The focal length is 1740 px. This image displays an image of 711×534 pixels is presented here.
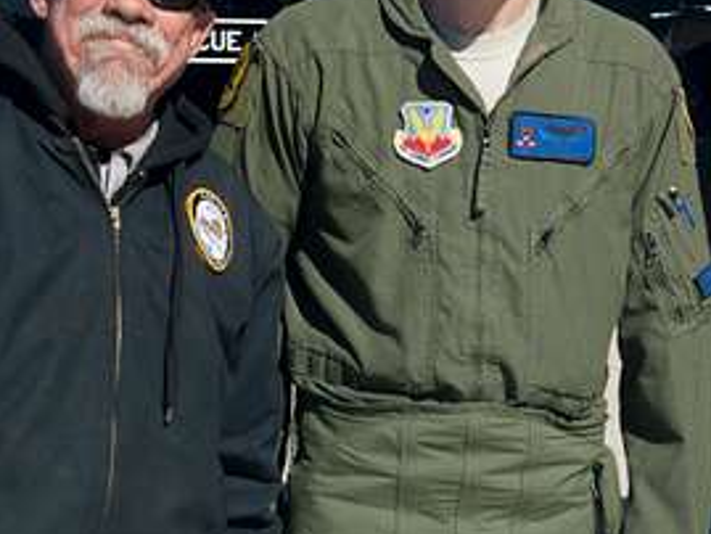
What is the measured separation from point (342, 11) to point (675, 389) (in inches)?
30.8

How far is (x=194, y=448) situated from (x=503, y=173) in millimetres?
657

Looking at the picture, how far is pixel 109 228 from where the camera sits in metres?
2.20

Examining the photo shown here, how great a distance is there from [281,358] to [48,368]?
0.61 m

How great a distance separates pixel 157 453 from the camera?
7.25 feet

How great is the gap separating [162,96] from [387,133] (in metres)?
0.42

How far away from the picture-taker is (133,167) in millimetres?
2244

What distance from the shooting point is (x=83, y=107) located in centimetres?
220

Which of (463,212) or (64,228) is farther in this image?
(463,212)

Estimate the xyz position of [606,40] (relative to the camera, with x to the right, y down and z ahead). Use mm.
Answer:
(393, -355, 2707)

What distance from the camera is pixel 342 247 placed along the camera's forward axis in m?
2.63

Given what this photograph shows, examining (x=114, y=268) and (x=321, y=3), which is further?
(x=321, y=3)

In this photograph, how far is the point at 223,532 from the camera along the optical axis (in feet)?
7.89

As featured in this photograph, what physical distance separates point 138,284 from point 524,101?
0.71 m

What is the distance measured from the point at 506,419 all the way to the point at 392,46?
59 cm

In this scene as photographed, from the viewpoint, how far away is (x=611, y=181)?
2.64 metres

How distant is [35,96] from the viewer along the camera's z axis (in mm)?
2185

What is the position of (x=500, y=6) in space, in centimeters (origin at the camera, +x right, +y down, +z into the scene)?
(22, -40, 264)

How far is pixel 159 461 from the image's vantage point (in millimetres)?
2212

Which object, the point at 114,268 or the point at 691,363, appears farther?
the point at 691,363

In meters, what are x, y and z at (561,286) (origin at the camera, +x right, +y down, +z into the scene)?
(0.31, 0.03, 2.60)
